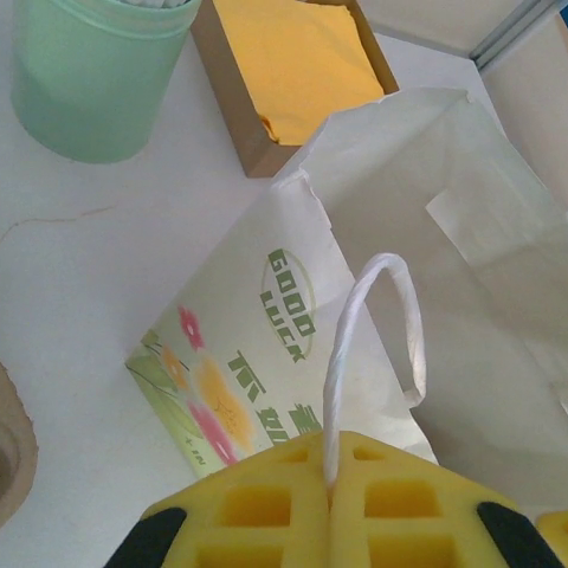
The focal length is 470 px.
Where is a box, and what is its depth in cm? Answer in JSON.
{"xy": [294, 65], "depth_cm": 48.2}
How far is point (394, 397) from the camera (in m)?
0.122
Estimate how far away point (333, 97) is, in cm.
50.2
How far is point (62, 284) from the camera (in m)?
0.331
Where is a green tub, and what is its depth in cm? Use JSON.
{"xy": [92, 83], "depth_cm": 30.0}
